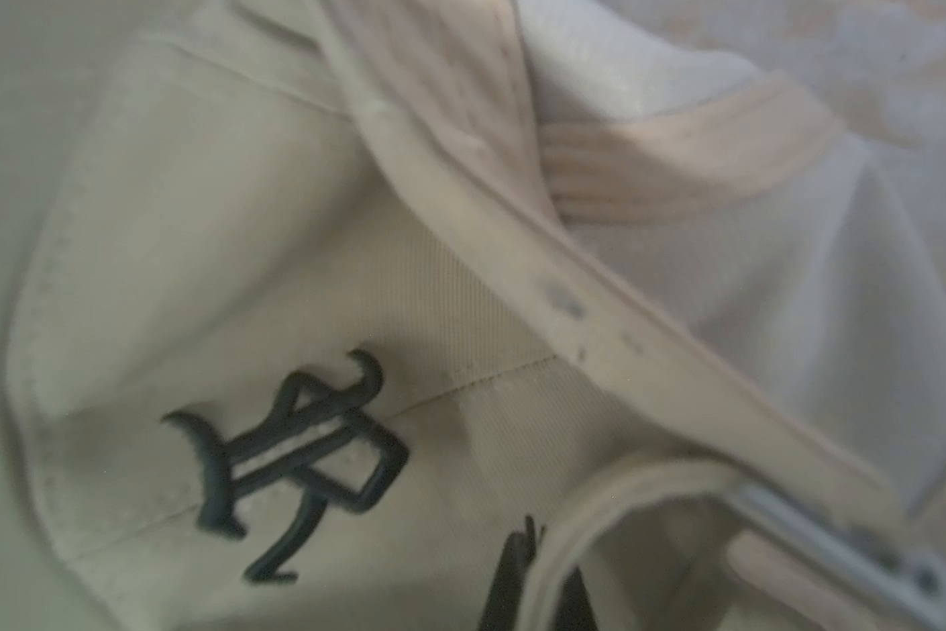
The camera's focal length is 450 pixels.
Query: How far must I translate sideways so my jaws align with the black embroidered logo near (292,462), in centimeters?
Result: left: 6.0 centimeters
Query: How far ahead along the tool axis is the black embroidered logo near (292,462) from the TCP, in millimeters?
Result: 17 millimeters
